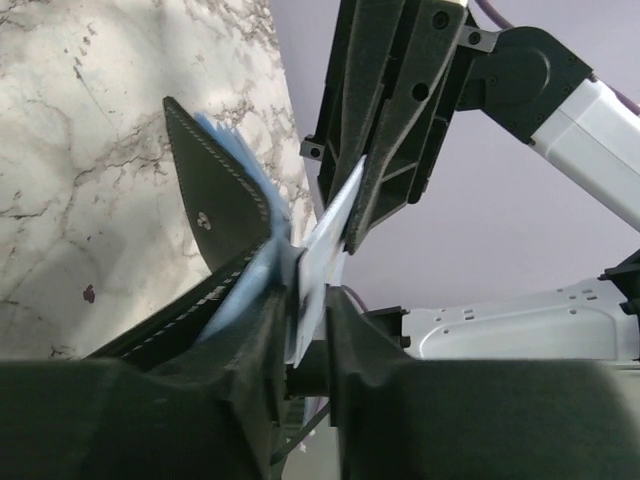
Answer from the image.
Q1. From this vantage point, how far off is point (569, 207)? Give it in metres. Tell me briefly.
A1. Point (569, 207) has a depth from the camera of 0.602 metres.

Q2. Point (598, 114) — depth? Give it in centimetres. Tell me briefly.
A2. The range from the camera to point (598, 114) is 25.6 centimetres.

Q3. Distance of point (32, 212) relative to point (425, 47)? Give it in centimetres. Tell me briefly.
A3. The real-world distance between point (425, 47) and point (32, 212) is approximately 19.7 centimetres.

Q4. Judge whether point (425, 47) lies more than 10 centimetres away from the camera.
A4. yes

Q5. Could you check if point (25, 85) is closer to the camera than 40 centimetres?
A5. yes

